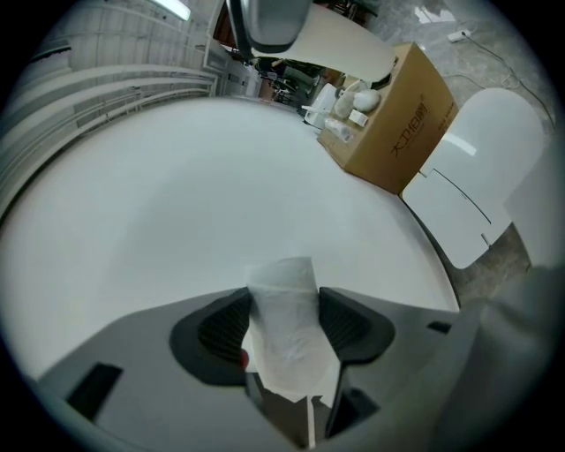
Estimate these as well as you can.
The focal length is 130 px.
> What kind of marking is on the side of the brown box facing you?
Dark printed characters
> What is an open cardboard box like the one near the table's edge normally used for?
Storing or carrying things
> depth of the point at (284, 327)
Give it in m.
0.073 m
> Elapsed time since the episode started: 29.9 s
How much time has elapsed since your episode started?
29.9 s
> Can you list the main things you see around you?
I see my gripper holding something white and crumpled, a white table, a brown box with items in it, and a grey floor.
